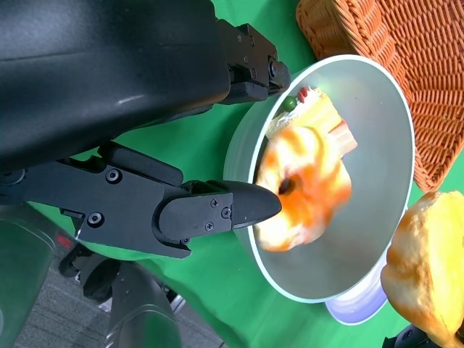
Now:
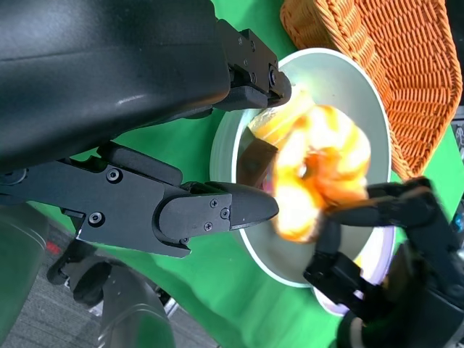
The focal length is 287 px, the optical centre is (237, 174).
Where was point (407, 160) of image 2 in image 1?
[425, 167]
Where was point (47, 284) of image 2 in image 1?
[59, 276]
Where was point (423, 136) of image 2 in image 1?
[444, 142]
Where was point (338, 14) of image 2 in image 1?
[358, 15]
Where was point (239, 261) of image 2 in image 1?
[248, 270]
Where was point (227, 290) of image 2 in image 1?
[235, 299]
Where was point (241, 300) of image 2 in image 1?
[249, 309]
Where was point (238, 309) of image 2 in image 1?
[246, 318]
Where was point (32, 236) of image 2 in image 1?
[41, 238]
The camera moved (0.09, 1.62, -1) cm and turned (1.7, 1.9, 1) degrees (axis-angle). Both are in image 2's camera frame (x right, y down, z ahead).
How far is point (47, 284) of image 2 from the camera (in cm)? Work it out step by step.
In image 1: (59, 276)
Lens distortion: small
Corrected for the turn = (59, 276) rotated by (-1.7, -1.9, -1) degrees = (45, 291)
Disparity in y = 291 − 284 = 7 px, too small to triangulate
Estimated depth ≈ 82.7 cm
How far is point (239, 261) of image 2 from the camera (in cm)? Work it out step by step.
In image 1: (248, 270)
Lens distortion: small
Corrected for the turn = (248, 270) rotated by (-1.7, -1.9, -1) degrees = (240, 279)
Disparity in y = 279 − 261 = 18 px
Pixels from centre = 279 − 174 = 105 px
Depth = (focal length × move down − pixels from centre × move ahead) ÷ disparity = (287 × 1.62 − 105 × (-1)) ÷ 18 = (464.94 − (-105)) ÷ 18 = 569.94 ÷ 18 = 31.7 cm
